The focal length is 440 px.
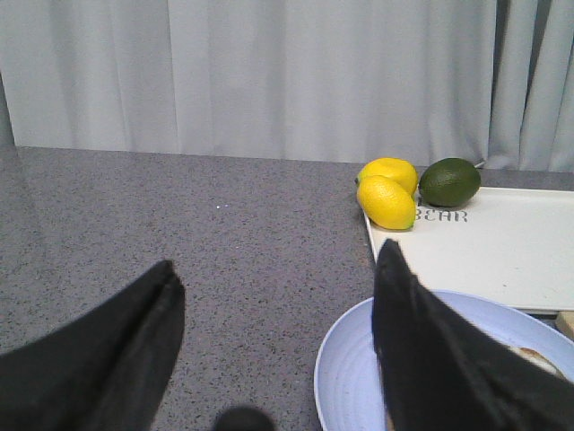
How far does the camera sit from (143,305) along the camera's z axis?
0.286ft

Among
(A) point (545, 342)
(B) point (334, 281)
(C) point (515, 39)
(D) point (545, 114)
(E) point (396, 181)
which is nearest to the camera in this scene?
(A) point (545, 342)

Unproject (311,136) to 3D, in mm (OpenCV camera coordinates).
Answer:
(41, -101, 754)

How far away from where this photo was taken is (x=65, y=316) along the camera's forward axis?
41.6 centimetres

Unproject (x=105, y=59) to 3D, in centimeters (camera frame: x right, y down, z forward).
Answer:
(-29.0, -21.6, 70.4)

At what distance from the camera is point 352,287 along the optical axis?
46.4cm

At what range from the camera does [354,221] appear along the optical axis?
1.933ft

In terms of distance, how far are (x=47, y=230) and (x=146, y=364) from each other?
53.1 cm

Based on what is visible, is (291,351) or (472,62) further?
(472,62)

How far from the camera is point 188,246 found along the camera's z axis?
525mm

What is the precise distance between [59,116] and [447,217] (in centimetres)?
64.7

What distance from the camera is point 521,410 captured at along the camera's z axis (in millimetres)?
64

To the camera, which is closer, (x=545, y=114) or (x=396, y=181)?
(x=396, y=181)

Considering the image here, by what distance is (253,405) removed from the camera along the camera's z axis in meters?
0.337

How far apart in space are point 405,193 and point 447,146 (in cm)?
24.5

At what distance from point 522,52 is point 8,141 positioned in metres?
0.860

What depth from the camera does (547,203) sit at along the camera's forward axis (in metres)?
0.651

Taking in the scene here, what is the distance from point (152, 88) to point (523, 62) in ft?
1.897

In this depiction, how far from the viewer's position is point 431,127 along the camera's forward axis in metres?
0.734

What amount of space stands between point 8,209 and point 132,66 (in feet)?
0.923

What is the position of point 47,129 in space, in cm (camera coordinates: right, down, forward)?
(-41.5, -11.4, 76.8)

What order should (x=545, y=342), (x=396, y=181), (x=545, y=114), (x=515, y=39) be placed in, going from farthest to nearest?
(x=545, y=114) > (x=515, y=39) > (x=396, y=181) > (x=545, y=342)

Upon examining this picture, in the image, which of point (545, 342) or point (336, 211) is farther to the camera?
point (336, 211)
